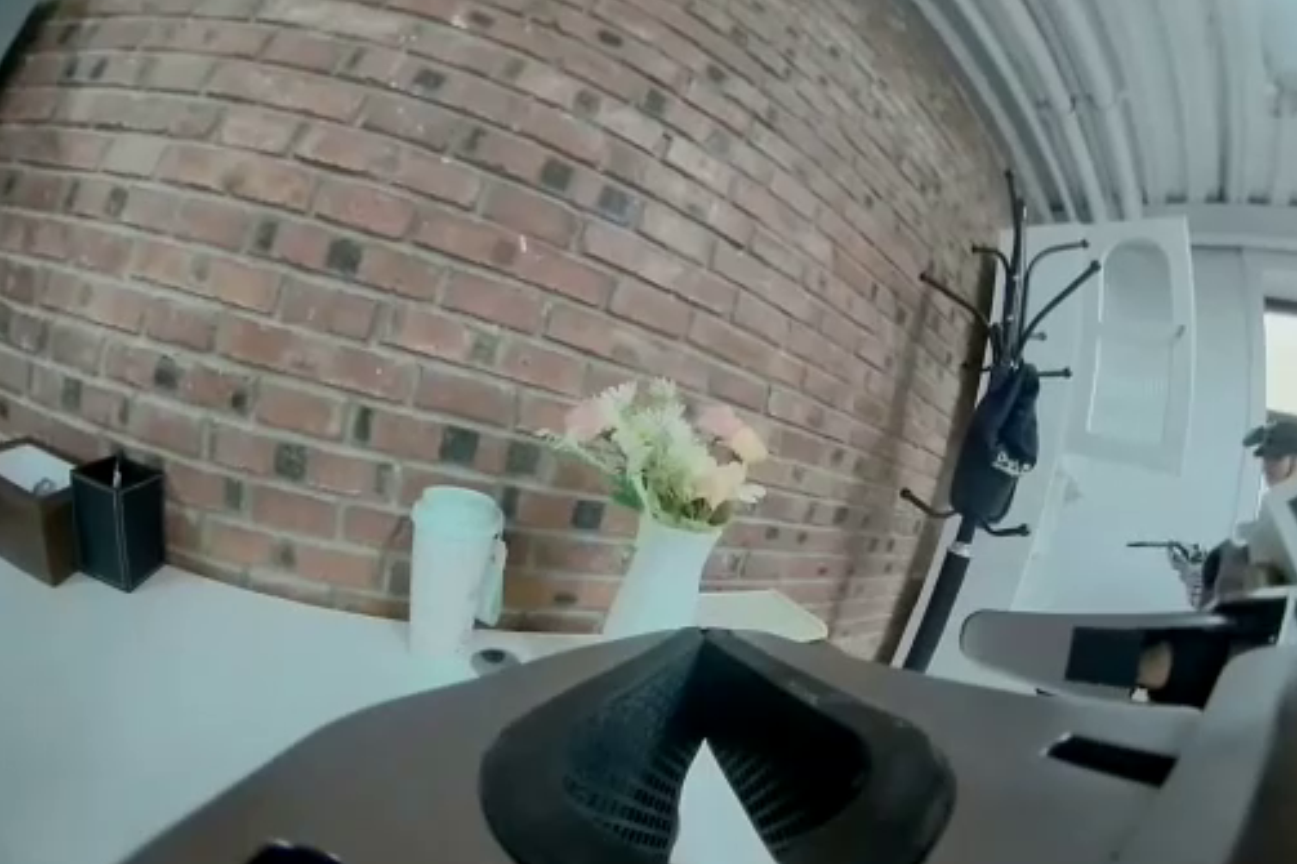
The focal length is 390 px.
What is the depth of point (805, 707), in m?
0.067
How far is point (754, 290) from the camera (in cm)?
58.7
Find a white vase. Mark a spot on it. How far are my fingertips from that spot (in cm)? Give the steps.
Where the fingertips would meet: at (718, 623), depth ≈ 11.0 cm
White vase: at (666, 571), depth ≈ 33.9 cm
Ahead = object depth − fingertip depth = 33.9 − 11.0 = 22.9 cm
Right of the fingertips ≈ -3.1 cm
Down from the fingertips ≈ 6.0 cm
Straight-line distance = √(ahead² + right² + down²) = √(22.9² + (-3.1)² + 6.0²) = 23.9 cm
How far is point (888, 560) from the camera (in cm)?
95.5
